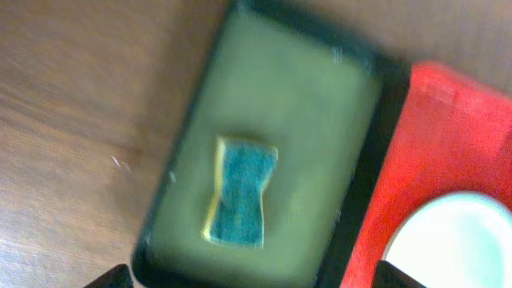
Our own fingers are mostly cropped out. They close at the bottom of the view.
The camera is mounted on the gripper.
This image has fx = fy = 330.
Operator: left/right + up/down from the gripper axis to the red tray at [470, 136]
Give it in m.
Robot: Right: 0.247 m, then down: 0.061 m
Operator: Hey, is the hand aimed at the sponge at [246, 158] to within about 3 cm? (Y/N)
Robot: N
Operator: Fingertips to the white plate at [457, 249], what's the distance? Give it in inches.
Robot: 14.4 in
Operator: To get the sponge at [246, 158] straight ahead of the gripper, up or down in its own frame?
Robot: Down
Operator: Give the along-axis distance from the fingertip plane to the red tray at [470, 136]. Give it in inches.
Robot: 10.9 in
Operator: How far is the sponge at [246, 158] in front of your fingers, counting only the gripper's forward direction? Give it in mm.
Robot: 195 mm
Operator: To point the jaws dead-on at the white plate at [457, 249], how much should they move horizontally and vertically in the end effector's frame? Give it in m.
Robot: Right: 0.232 m, then down: 0.177 m
